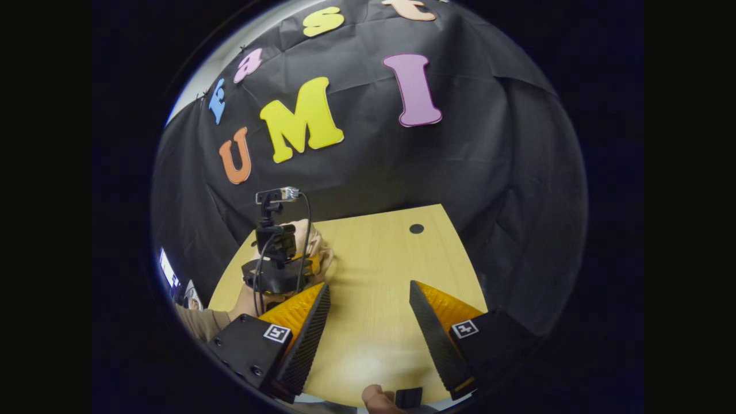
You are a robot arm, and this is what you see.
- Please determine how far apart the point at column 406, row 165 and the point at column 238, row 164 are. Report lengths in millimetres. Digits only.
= 786
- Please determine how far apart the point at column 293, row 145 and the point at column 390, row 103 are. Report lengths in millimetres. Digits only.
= 418
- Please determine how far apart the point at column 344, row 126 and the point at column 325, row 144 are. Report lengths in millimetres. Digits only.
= 108
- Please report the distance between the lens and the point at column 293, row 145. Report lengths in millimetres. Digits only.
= 669
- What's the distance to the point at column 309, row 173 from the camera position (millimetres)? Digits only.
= 739
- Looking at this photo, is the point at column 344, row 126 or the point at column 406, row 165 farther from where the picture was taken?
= point at column 406, row 165
